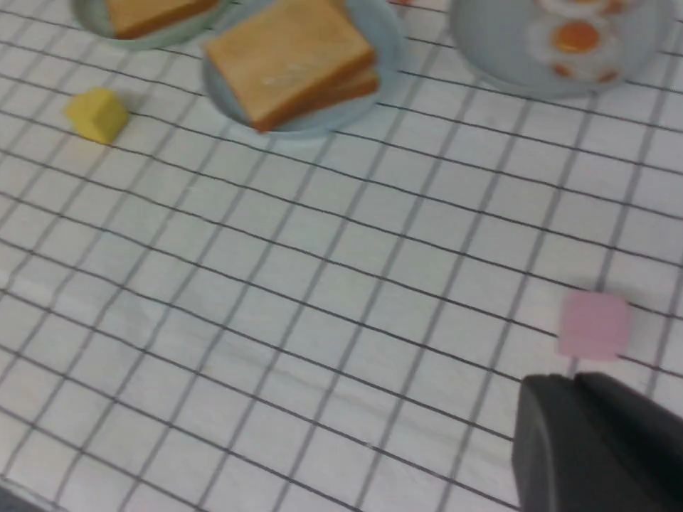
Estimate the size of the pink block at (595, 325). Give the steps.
Physical span ~ 4.3 cm
Edge pixels: (591, 358), (599, 293)
Span in pixels = sqrt((599 - 591)**2 + (358 - 293)**2) = 65 px
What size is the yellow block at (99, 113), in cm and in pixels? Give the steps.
Physical span ~ 4.9 cm
Edge pixels: (76, 131), (119, 100)
Span in pixels = sqrt((119 - 76)**2 + (131 - 100)**2) = 53 px
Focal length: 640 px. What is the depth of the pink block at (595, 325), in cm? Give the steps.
Depth = focal length * physical span / span in pixels = 640 * 4.3 / 65 = 42.3 cm
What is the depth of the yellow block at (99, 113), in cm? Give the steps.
Depth = focal length * physical span / span in pixels = 640 * 4.9 / 53 = 59.2 cm
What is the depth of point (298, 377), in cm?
46.1
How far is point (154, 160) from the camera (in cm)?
58.9
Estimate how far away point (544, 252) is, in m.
0.474
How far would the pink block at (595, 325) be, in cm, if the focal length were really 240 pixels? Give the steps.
Depth = focal length * physical span / span in pixels = 240 * 4.3 / 65 = 15.9 cm
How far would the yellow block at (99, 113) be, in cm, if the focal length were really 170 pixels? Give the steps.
Depth = focal length * physical span / span in pixels = 170 * 4.9 / 53 = 15.7 cm
